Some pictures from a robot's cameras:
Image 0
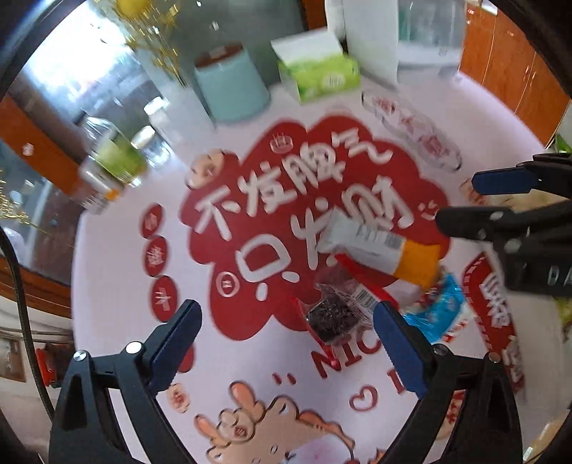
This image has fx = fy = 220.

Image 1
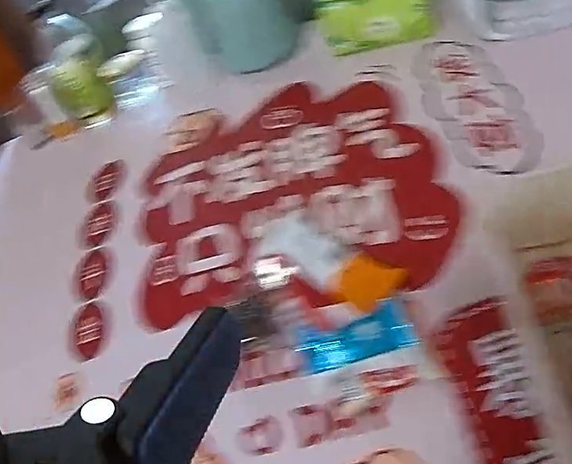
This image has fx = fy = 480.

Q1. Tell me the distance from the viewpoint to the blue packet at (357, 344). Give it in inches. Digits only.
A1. 12.6

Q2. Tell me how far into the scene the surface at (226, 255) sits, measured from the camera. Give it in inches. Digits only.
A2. 17.7

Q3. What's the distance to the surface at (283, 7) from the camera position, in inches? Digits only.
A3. 22.2

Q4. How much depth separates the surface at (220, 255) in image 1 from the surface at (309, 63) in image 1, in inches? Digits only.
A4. 4.9

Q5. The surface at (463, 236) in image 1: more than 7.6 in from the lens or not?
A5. yes

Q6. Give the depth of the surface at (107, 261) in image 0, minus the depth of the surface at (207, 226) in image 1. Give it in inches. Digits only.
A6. -6.9

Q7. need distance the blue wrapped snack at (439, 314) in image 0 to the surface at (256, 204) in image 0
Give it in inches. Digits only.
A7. 9.2

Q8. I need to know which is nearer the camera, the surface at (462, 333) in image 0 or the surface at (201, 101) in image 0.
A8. surface at (462, 333) in image 0

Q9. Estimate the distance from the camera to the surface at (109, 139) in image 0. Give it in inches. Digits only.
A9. 10.3

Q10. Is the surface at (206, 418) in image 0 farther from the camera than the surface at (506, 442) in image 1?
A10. no

